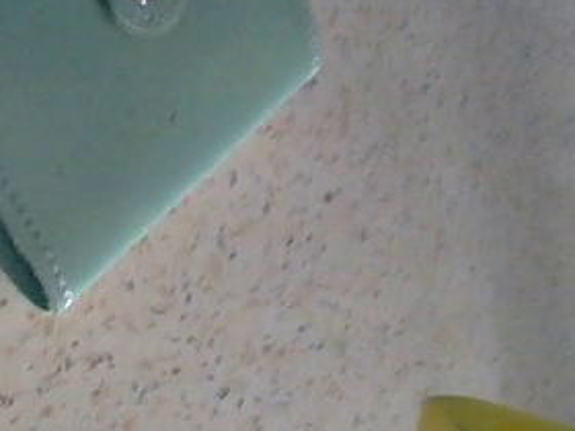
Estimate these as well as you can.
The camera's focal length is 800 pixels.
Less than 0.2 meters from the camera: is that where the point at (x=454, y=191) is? no
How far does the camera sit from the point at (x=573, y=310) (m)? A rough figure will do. 0.44 meters
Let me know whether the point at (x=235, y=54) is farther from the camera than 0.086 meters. yes
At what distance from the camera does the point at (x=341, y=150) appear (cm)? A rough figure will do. 26 centimeters
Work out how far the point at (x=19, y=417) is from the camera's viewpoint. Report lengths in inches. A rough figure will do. 7 inches
